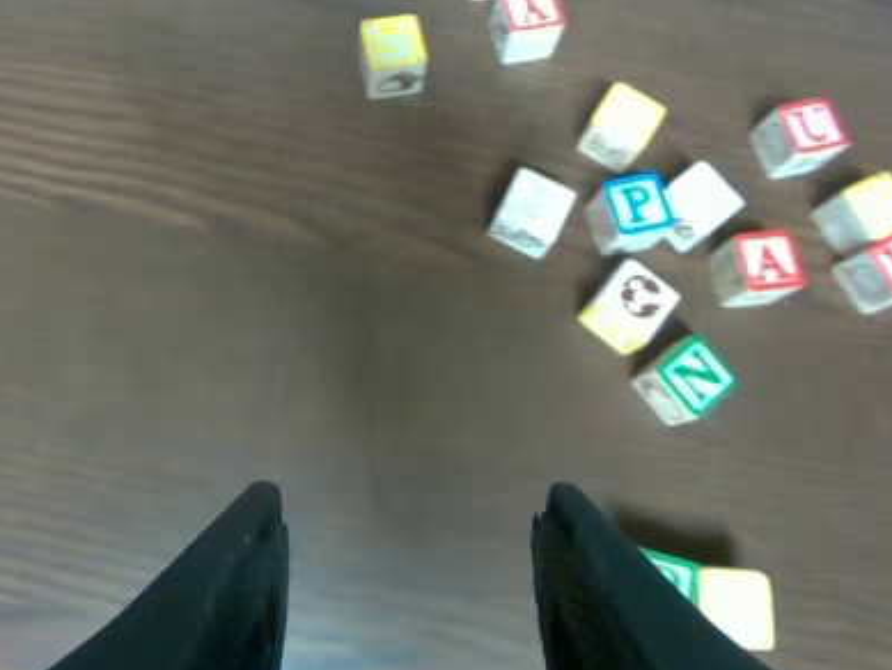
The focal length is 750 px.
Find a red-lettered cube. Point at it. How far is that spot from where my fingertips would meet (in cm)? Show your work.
Where the fingertips would meet: at (396, 528), depth ≈ 9.5 cm
Red-lettered cube: at (757, 274), depth ≈ 35.7 cm
Forward = object depth − fingertip depth = 35.7 − 9.5 = 26.2 cm
Right of the fingertips ≈ 17.1 cm
Down from the fingertips ≈ -2.9 cm
Total distance = √(forward² + right² + down²) = √(26.2² + 17.1² + (-2.9)²) = 31.4 cm
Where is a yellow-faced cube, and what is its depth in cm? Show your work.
Location: (390, 37)
Opposite edges: (388, 16), (398, 94)
Apparent size = √((398 − 388)² + (94 − 16)²) = 79 px
Actual size ≈ 4.0 cm
Distance = focal length × actual size / apparent size = 750 × 4.0 / 79 = 38.0 cm
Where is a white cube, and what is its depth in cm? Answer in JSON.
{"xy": [528, 14], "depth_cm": 39.6}
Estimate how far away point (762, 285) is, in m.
0.356
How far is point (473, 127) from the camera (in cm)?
40.5
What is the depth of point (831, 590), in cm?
34.2
